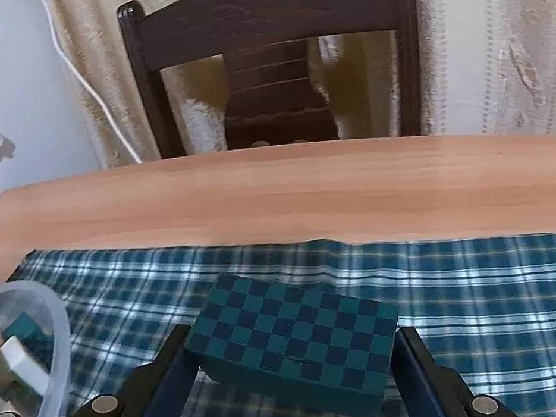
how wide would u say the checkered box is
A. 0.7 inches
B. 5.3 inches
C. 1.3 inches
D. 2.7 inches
C

